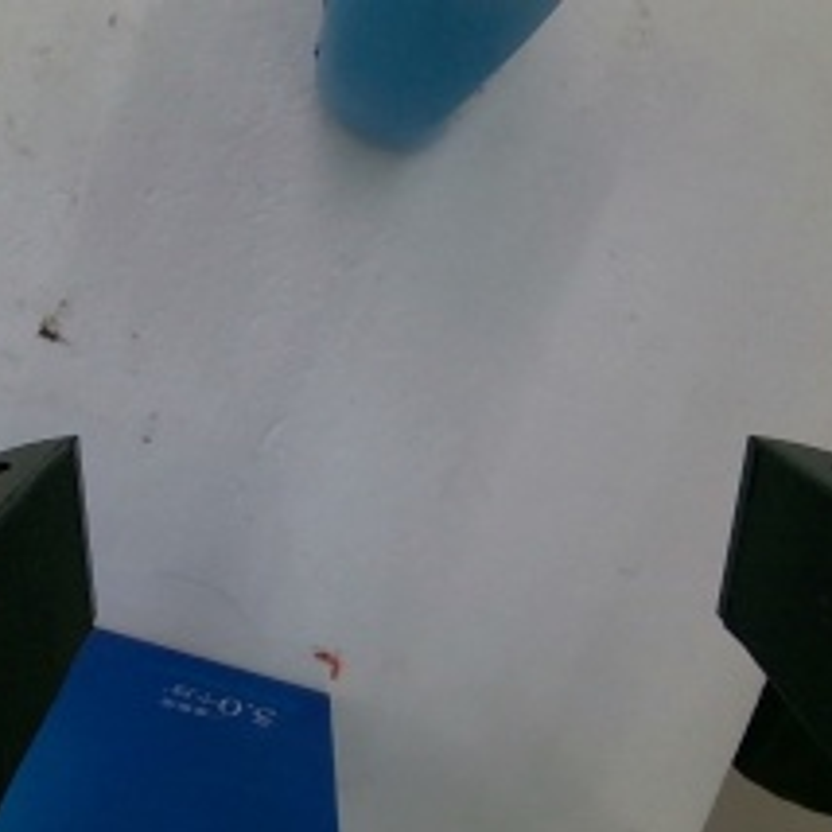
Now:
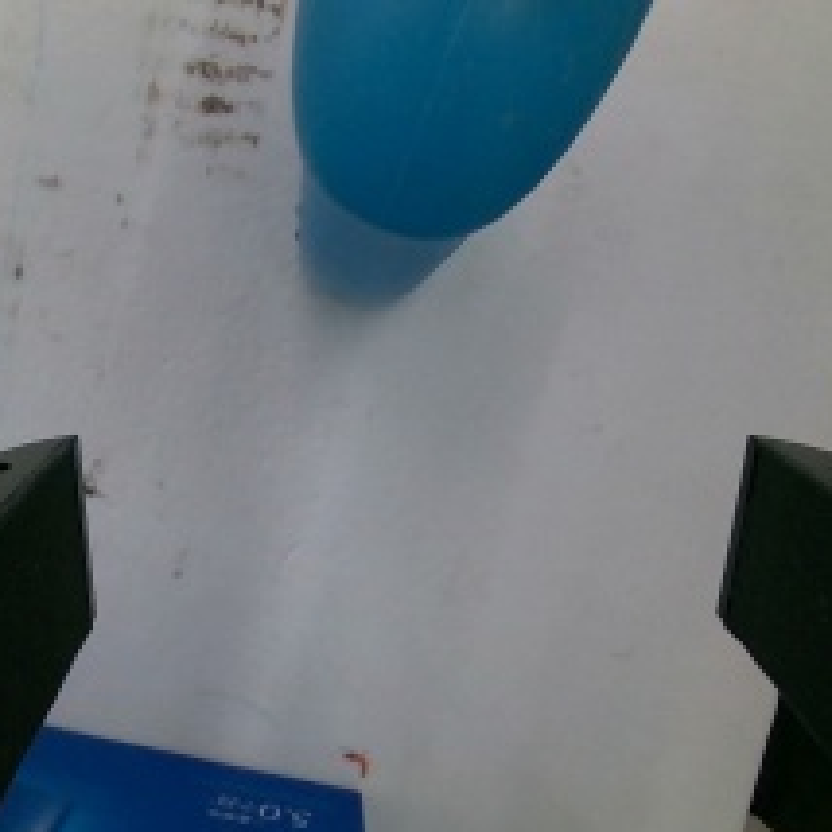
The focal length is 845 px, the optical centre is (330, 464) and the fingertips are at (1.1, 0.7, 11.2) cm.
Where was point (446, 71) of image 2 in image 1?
out of view
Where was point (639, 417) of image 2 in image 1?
[679, 311]
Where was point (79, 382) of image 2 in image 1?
[48, 208]
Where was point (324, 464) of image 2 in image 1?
[322, 329]
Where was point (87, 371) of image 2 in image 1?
[57, 195]
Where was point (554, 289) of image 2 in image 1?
[602, 151]
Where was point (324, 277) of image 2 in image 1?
[341, 110]
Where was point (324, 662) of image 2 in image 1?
[302, 551]
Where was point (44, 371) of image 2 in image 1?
[8, 190]
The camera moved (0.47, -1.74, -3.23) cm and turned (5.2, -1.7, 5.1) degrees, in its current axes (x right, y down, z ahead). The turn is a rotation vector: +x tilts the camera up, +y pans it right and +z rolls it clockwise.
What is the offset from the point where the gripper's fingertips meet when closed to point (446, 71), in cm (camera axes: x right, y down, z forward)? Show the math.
Same point in image 1: out of view, so can't triangulate
Depth ≈ 12.6 cm
Right of the camera = (x - centre x) × depth / focal length = (446 - 330) × 12.6 / 845 = 1.7 cm
Down from the camera = (y - centre y) × depth / focal length = (71 - 464) × 12.6 / 845 = -5.9 cm
Offset = (right, down, depth) - fingertips = (1.7, -5.9, 12.6) - (1.1, 0.7, 11.2) = (0.6, -6.6, 1.4) cm
Between the fingers? no
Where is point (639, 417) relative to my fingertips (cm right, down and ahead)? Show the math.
Same point in image 1: (679, 311)
Lens distortion: small
Without the rotation = (679, 311) rotated by (-5.2, 1.7, -5.1) degrees = (692, 356)
Disparity in y = 356 - 417 = -61 px
Pixels from centre = 356 - 464 = -108 px
Depth = (focal length × move down - pixels from centre × move ahead) / disparity = (845 × (-1.74) - (-108) × (-3.23)) / (-61) = (-1470.3 - 348.84) / (-61) = -1819.14 / (-61) = 29.8 cm
Right of the camera = (x - centre x) × depth / focal length = (639 - 330) × 29.8 / 845 = 10.9 cm
Down from the camera = (y - centre y) × depth / focal length = (417 - 464) × 29.8 / 845 = -1.7 cm
Offset = (right, down, depth) - fingertips = (10.9, -1.7, 29.8) - (1.1, 0.7, 11.2) = (9.8, -2.4, 18.6) cm
Between the fingers? no
